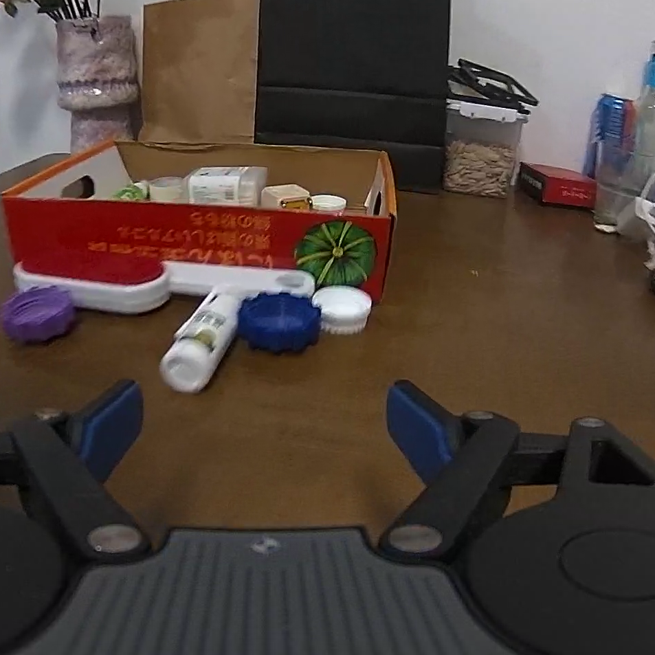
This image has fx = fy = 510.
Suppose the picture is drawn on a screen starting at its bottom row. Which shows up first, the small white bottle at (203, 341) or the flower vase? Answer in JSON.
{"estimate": "the small white bottle"}

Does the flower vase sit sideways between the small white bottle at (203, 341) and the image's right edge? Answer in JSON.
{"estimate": "no"}

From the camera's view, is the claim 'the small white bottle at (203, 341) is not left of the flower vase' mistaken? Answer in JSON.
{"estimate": "no"}

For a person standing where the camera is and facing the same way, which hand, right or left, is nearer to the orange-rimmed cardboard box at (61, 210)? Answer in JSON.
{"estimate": "left"}

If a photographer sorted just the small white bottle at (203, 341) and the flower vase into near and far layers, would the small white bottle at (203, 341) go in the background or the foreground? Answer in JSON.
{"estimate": "the foreground"}

